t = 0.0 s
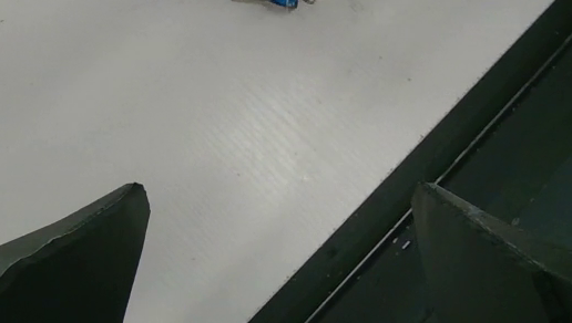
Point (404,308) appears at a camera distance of 37.7 centimetres.
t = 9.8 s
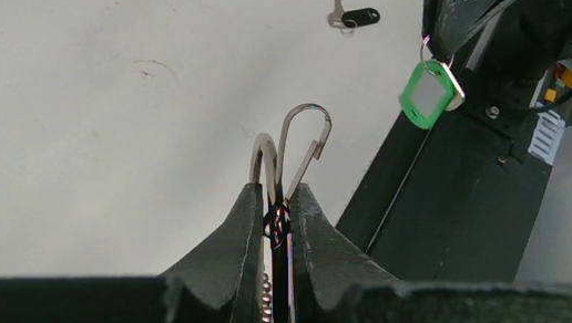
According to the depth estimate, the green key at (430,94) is 21.9 centimetres from the camera.
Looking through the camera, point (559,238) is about 47.7 centimetres away.
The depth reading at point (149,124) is 44.9 centimetres.
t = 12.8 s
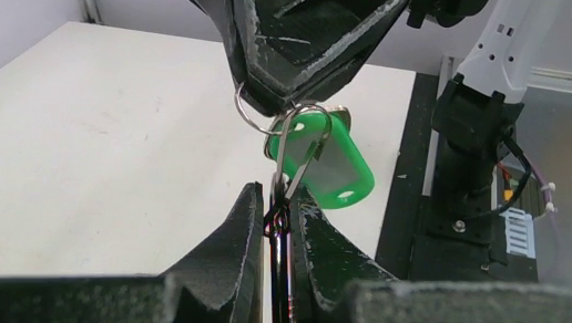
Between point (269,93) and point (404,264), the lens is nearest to point (269,93).
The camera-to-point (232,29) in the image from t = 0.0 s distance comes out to 37.1 centimetres.
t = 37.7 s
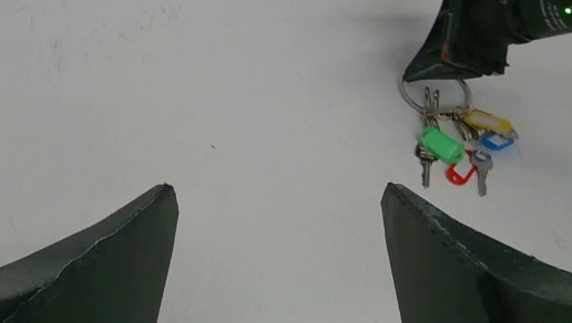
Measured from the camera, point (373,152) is 49.1 centimetres away.
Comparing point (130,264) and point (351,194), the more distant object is point (351,194).
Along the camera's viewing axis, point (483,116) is 52.5 centimetres out.
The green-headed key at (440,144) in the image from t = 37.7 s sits 49.4 centimetres from the camera.
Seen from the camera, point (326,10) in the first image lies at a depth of 38.0 centimetres.
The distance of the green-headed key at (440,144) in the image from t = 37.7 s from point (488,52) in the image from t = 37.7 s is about 10.2 centimetres.
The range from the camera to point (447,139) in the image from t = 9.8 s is 50.0 centimetres.
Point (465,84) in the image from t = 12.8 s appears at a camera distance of 50.5 centimetres.
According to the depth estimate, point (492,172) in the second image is 49.2 centimetres from the camera.
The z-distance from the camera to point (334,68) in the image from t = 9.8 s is 51.0 centimetres.
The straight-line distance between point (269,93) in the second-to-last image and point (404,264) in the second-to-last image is 43.8 centimetres.
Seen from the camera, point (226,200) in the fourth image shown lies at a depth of 44.3 centimetres.
